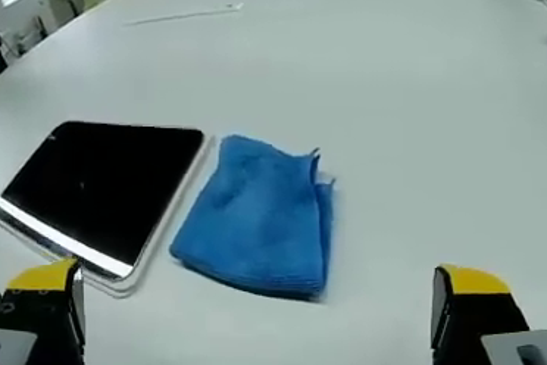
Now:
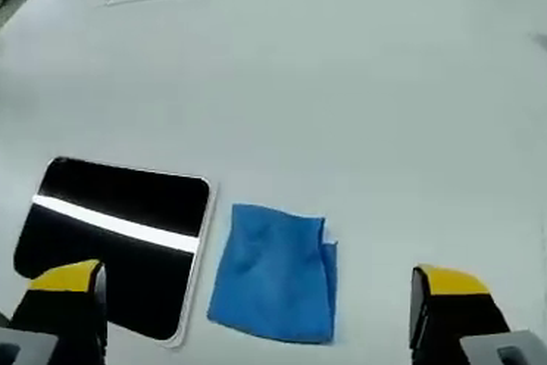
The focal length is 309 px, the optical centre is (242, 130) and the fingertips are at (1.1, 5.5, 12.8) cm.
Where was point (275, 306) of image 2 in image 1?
[255, 245]
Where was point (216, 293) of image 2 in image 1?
[186, 226]
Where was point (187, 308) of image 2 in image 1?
[151, 246]
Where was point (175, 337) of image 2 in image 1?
[129, 277]
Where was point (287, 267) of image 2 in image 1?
[273, 199]
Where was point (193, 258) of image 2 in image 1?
[171, 199]
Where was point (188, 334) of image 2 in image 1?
[146, 274]
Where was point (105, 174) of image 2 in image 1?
[106, 131]
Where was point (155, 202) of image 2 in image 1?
[147, 152]
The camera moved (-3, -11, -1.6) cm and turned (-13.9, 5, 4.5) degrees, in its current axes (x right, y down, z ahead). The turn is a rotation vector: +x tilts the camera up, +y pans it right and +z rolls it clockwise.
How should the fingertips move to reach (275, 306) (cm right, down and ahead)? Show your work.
Same point in image 1: (255, 245)
Lens distortion: too large to triangulate
Depth ≈ 20.4 cm
Right of the camera ≈ 2.4 cm
Down from the camera ≈ 13.2 cm
Offset = (right, down, depth) - fingertips = (2.4, 13.2, 20.4) - (1.1, 5.5, 12.8) = (1.3, 7.7, 7.6) cm
Is that point where the fingertips would close? no
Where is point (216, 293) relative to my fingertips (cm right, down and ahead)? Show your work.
Same point in image 1: (186, 226)
Lens distortion: too large to triangulate
Depth ≈ 22.0 cm
Right of the camera ≈ -2.1 cm
Down from the camera ≈ 12.9 cm
Offset = (right, down, depth) - fingertips = (-2.1, 12.9, 22.0) - (1.1, 5.5, 12.8) = (-3.2, 7.4, 9.2) cm
Is that point where the fingertips would close? no
